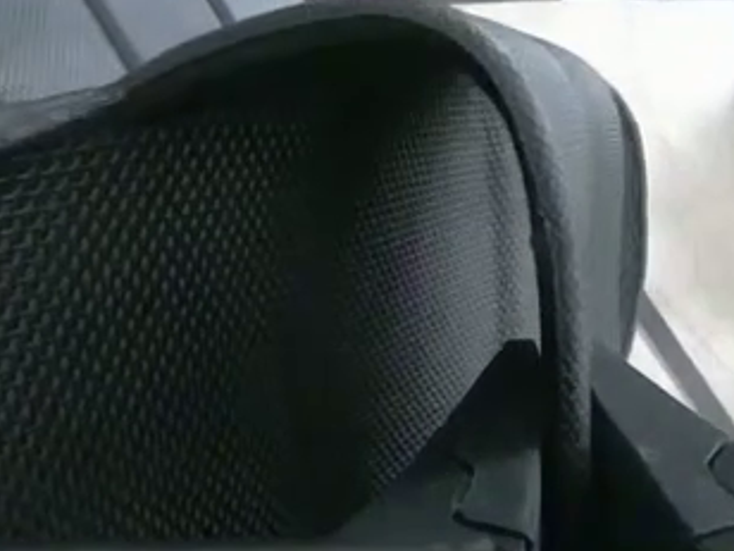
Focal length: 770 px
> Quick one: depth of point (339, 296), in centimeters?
12.1
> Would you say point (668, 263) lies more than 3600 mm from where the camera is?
No.
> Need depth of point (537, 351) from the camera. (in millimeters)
100
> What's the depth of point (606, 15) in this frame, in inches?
87.1
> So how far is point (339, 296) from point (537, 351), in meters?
0.034
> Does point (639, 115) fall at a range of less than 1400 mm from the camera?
No.
